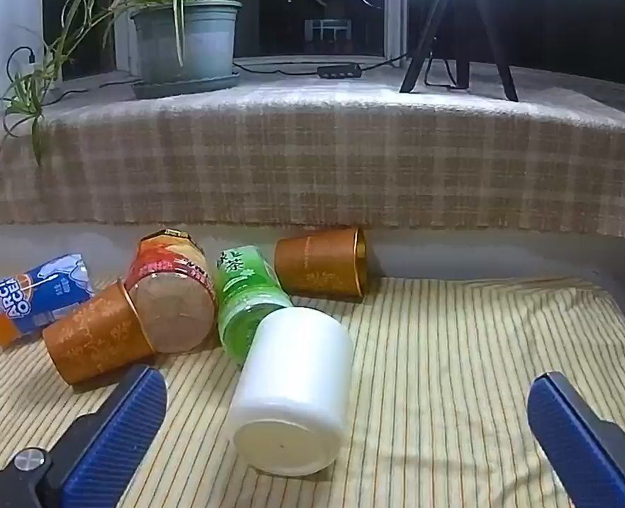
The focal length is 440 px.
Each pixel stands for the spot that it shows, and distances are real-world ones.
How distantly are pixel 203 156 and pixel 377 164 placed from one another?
17.9 cm

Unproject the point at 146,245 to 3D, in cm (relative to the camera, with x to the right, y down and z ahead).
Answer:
(-15.8, -0.8, 39.4)

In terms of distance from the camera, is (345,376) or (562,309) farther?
(562,309)

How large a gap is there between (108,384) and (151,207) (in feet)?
0.69

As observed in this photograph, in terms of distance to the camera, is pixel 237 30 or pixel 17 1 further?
pixel 237 30

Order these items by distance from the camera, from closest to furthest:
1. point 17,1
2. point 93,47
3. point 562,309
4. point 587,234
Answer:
point 562,309 < point 587,234 < point 17,1 < point 93,47

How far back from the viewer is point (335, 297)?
17.52 inches

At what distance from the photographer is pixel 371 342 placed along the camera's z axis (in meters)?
0.38

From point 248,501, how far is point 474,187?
35.2cm

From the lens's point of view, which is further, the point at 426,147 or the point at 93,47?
the point at 93,47

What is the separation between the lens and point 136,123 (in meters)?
0.43

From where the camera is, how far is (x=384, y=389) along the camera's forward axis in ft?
1.08

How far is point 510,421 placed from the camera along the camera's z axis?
28.0 cm

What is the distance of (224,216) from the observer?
468 millimetres

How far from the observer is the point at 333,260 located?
417 millimetres

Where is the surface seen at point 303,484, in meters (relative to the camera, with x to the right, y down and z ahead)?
(-0.007, 0.148, 0.253)

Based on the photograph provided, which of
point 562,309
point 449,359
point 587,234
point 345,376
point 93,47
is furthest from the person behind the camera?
point 93,47

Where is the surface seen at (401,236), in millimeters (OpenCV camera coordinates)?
(94, -18, 456)

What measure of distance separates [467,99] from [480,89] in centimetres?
9.4

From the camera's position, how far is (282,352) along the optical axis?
0.27 meters

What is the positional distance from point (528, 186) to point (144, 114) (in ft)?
1.35

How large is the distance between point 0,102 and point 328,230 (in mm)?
640

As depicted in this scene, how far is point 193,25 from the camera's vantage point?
0.47 metres
